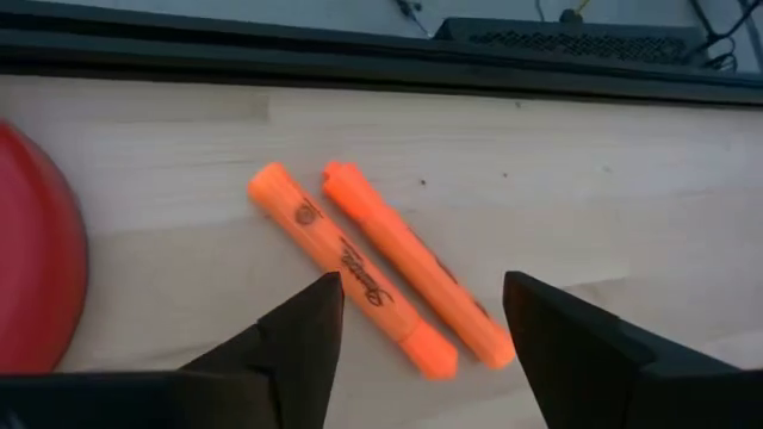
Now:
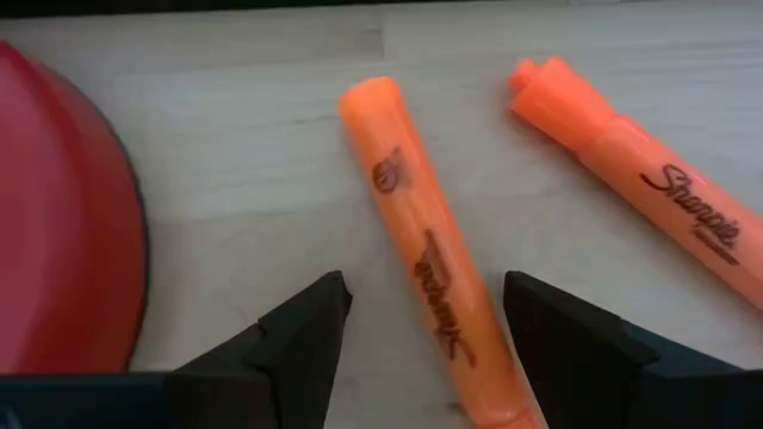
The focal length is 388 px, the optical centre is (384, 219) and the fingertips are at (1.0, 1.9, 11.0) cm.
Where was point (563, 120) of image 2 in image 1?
[351, 201]
